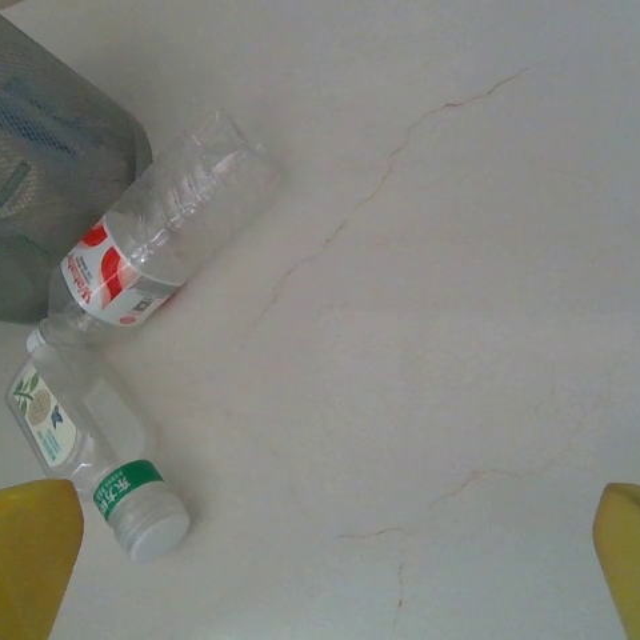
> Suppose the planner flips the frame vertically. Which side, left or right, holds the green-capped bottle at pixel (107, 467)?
Left.
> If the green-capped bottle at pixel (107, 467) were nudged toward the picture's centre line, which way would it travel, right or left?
Right.
